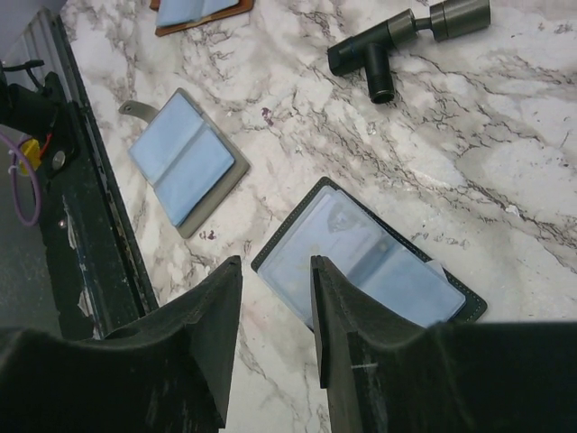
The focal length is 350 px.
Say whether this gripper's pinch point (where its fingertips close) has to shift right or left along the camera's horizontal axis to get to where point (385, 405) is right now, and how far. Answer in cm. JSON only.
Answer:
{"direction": "right", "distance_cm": 1.9}

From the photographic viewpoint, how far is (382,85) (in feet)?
0.919

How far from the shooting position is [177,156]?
0.384 metres

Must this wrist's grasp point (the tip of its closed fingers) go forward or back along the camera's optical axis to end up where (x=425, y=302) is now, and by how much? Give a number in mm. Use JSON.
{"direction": "forward", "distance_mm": 91}

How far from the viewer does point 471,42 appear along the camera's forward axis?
0.273 meters

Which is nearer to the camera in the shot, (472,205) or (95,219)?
(472,205)

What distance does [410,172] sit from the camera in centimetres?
27.5

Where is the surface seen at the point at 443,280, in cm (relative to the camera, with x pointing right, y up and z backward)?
(10.4, -4.2, -24.1)

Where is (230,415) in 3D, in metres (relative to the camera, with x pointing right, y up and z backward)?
(-0.053, -0.170, -0.303)

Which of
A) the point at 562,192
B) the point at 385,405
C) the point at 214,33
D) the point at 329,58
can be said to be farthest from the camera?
the point at 214,33

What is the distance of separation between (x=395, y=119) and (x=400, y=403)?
277mm

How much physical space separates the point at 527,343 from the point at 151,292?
394mm

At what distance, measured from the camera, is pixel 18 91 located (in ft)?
1.607

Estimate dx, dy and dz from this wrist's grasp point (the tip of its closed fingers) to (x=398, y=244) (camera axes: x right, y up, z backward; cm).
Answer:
(8.5, 0.0, -11.3)

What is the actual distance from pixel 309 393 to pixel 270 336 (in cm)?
5.5

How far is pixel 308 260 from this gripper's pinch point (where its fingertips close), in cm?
13.3

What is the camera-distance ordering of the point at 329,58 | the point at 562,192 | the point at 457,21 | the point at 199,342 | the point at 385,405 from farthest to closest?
1. the point at 329,58
2. the point at 457,21
3. the point at 562,192
4. the point at 199,342
5. the point at 385,405

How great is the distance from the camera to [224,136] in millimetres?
371

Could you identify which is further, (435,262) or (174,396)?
(435,262)

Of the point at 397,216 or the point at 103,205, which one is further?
the point at 103,205

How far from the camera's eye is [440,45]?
285 mm

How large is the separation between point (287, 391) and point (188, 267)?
0.509ft

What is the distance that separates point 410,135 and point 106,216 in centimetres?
37.2

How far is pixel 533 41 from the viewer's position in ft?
0.830

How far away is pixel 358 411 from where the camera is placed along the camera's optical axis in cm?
6.1

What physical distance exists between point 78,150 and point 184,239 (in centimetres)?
26.2

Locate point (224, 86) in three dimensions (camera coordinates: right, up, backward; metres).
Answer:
(-0.075, 0.148, -0.392)
